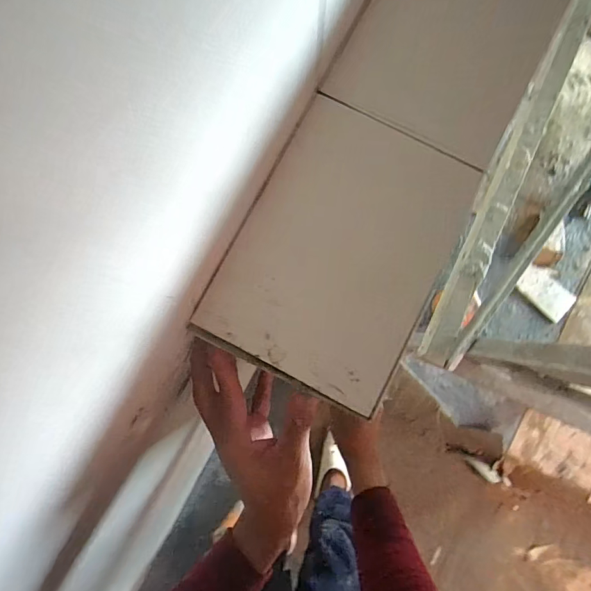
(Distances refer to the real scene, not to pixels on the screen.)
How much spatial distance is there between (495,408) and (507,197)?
0.643 m

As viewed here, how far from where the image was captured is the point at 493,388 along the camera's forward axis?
79.4cm

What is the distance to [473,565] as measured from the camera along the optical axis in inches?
45.24

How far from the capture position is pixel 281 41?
0.694 ft

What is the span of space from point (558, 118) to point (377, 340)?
4.883 feet

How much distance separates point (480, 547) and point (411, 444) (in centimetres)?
34.8

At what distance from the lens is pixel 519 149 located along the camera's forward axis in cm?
86.1

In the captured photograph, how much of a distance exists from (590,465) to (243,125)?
141.1 cm

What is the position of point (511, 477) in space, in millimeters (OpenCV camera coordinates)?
(640, 539, 1167)

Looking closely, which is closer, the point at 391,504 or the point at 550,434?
the point at 391,504

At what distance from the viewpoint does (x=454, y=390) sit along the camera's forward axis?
1.186 meters

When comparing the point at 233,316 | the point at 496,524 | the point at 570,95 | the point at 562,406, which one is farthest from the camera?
the point at 570,95

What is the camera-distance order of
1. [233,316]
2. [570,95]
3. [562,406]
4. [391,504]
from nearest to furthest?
[233,316] < [391,504] < [562,406] < [570,95]

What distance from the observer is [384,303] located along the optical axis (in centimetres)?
28.5

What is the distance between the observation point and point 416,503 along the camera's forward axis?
3.831 ft

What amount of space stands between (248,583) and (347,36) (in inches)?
16.87

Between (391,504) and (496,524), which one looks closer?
(391,504)

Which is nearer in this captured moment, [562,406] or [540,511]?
[562,406]

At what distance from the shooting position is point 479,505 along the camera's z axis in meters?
1.150

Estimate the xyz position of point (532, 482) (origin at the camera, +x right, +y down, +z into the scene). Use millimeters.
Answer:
(698, 551, 1159)

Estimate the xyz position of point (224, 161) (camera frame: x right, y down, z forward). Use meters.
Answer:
(-0.039, -0.074, 0.217)

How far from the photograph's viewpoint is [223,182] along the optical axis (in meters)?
0.222

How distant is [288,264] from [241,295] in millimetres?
41
